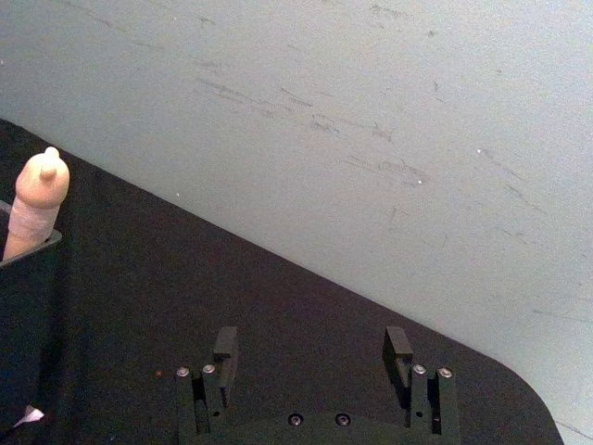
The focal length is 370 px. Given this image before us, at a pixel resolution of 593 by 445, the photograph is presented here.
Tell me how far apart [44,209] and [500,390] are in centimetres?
43.9

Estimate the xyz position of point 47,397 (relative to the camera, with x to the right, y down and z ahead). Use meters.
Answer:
(-0.154, 0.109, 0.225)

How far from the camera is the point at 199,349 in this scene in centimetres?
30.2

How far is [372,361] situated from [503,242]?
0.186 meters

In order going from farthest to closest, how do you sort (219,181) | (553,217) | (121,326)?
(219,181), (553,217), (121,326)

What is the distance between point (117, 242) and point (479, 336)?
416 mm

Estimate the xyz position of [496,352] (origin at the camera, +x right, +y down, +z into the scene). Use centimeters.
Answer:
(23.9, 15.4, 42.9)

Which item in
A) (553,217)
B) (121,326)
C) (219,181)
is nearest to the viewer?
(121,326)

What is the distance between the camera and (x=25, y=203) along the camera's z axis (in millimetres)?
141

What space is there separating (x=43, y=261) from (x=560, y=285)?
451 mm

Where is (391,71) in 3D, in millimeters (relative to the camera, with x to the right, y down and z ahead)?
(94, -147, 353)

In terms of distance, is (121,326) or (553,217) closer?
(121,326)

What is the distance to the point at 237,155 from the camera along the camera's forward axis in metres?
0.428

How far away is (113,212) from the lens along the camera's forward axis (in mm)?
402

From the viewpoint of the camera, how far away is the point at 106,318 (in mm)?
292

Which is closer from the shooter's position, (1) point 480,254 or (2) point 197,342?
(2) point 197,342

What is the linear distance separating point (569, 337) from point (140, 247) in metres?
0.473

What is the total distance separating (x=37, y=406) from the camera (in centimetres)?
21.7

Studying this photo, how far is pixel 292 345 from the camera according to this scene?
34.0cm

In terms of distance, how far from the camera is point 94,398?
23.7cm

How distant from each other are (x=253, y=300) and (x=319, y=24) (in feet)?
0.922

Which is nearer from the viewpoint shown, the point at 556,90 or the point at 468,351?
the point at 556,90

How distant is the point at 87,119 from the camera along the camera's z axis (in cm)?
46.7
